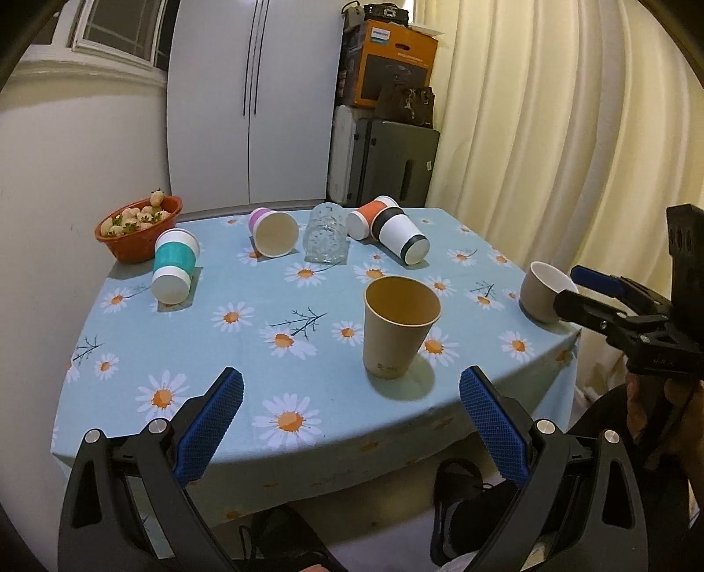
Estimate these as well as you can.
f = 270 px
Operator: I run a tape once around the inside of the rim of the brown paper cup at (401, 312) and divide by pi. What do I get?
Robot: 64 millimeters.
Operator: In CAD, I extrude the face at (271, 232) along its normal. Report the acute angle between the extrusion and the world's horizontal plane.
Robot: 7°.
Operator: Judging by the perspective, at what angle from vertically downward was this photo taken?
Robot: 54°.
